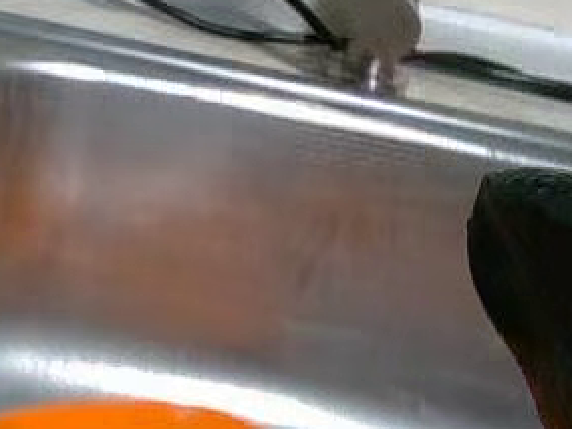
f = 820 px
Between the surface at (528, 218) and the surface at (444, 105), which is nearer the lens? the surface at (528, 218)
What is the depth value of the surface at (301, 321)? roughly 430 mm
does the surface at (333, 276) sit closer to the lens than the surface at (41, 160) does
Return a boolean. false
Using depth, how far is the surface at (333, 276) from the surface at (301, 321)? roughly 30 mm
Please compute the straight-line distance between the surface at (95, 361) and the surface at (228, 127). roughly 136 mm
